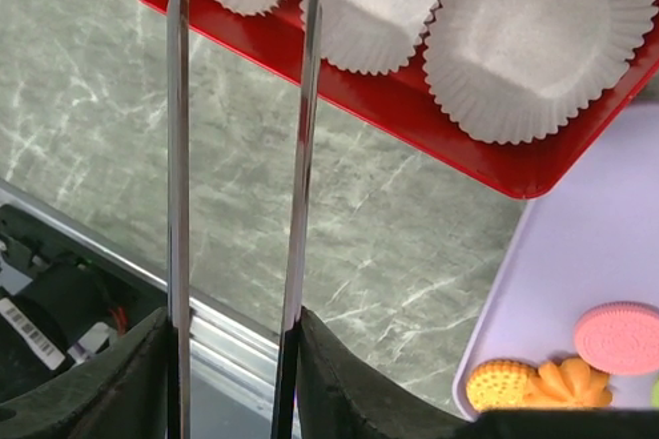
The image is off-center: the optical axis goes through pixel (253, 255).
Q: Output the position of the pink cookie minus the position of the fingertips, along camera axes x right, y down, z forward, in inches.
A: (7.8, 1.0, 4.8)
